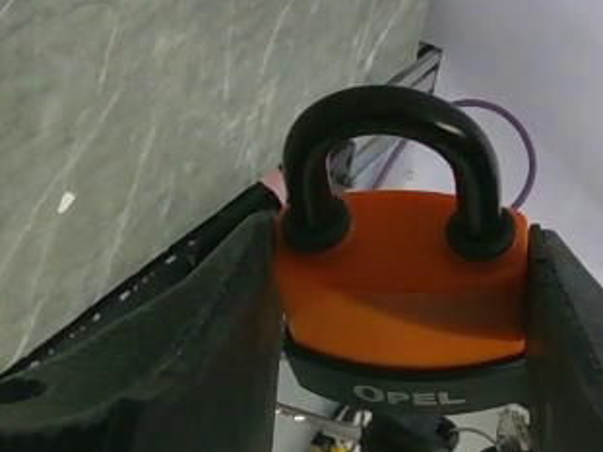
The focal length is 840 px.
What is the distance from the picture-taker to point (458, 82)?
2.597 ft

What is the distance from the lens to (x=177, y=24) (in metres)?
0.398

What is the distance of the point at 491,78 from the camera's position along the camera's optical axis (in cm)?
77.2

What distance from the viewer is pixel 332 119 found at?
0.123 meters

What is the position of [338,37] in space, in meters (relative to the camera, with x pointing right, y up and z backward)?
(0.026, 0.129, -0.569)

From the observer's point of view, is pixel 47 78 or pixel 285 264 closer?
pixel 285 264

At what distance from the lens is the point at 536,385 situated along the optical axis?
0.424 feet

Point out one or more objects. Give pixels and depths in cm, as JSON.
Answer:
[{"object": "orange OPEL padlock", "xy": [404, 290], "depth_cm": 13.6}]

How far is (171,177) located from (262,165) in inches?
3.98

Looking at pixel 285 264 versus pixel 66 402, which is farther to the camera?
pixel 285 264

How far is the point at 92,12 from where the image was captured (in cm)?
34.5

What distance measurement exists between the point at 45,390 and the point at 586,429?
53 millimetres

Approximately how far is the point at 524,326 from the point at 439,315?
0.049 feet

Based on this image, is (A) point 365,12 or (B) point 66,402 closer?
(B) point 66,402

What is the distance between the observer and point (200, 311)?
0.341 ft

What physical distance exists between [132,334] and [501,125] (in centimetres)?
73.2

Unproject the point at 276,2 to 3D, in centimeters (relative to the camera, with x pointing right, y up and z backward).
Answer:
(-1.3, 12.6, -47.2)

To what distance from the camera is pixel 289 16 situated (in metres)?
0.492
